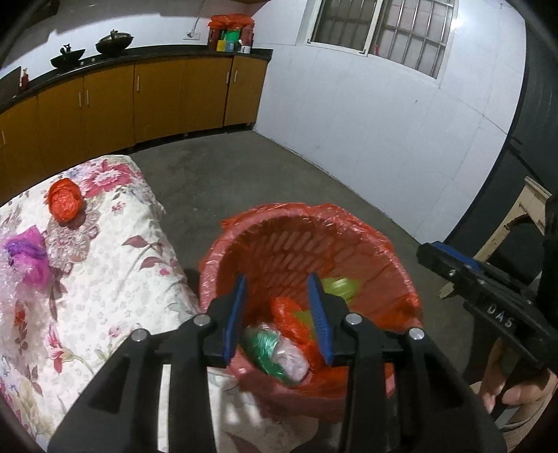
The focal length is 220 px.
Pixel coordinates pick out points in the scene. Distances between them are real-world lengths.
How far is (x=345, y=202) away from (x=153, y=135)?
1502mm

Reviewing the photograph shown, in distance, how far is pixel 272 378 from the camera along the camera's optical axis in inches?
5.76

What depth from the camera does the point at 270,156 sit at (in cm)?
161.1

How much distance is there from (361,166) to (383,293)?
1245mm

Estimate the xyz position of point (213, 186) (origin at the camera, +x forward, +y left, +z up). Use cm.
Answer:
(118.5, 37.0, 23.7)

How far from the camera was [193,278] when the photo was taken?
2.434 feet

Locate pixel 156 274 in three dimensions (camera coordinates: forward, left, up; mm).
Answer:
(192, 126, -48)

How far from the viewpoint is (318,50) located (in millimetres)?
1177

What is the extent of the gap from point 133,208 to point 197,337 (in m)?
0.262

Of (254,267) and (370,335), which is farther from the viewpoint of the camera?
(254,267)

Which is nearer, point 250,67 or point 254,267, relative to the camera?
point 254,267

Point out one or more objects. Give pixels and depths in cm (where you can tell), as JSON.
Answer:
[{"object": "red basket", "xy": [398, 267], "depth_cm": 28.0}, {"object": "floral bed cover", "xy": [115, 265], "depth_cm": 18.4}, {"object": "red wad", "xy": [65, 204]}, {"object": "purple wad", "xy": [30, 254]}, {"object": "green bag", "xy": [263, 347]}]

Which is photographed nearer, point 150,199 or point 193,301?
point 193,301

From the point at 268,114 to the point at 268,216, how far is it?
1.801 m

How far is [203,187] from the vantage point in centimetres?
115.1

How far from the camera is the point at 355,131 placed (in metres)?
1.275

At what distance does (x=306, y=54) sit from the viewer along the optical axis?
126.0cm

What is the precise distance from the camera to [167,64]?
102.8 cm
